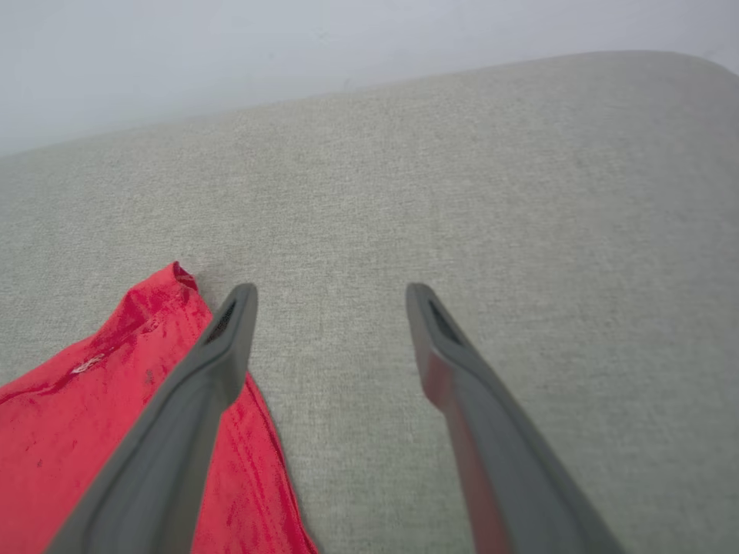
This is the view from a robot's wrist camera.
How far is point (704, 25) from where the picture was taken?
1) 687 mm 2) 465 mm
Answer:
2) 465 mm
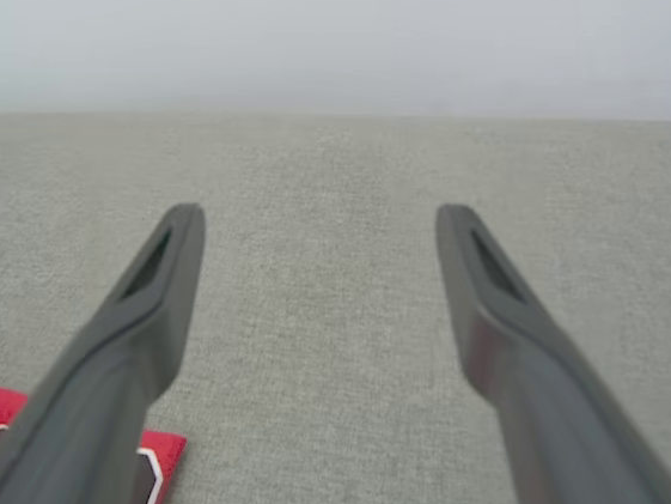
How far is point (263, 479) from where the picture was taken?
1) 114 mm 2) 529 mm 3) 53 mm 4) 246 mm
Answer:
4) 246 mm
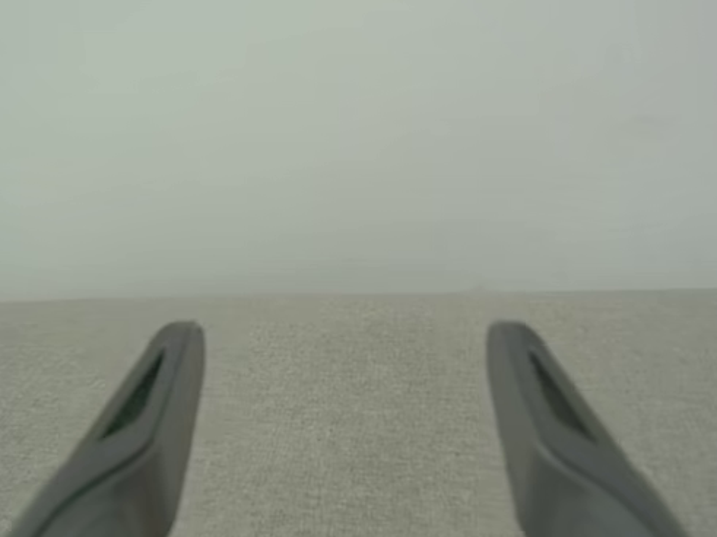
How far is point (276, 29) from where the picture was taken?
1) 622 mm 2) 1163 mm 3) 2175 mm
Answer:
1) 622 mm
